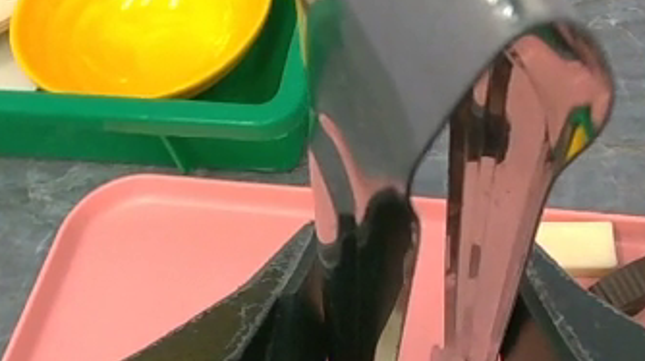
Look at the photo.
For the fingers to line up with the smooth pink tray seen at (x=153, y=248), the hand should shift 5 inches left.
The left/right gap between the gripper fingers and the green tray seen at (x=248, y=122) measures 3 inches left.
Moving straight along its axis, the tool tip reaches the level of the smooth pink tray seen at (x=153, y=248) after 4 inches.
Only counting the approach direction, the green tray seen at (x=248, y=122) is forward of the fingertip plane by 5 inches.
